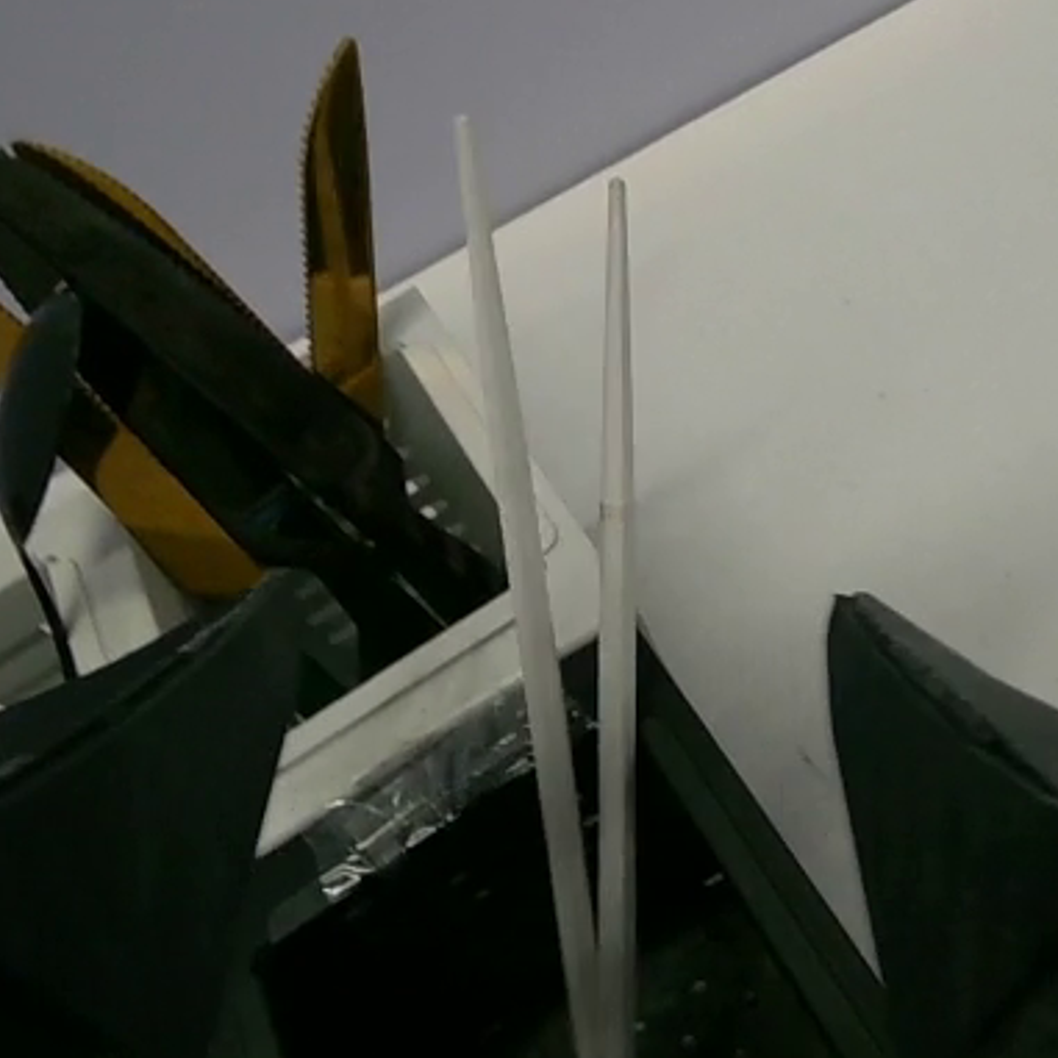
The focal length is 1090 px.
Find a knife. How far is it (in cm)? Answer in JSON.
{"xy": [337, 151], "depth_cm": 22.2}
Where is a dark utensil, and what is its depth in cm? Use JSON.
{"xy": [40, 373], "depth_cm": 20.5}
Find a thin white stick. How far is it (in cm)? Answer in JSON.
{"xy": [529, 587], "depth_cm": 20.7}
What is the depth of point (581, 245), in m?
0.442
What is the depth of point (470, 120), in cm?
42.1
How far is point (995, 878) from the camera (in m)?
0.085
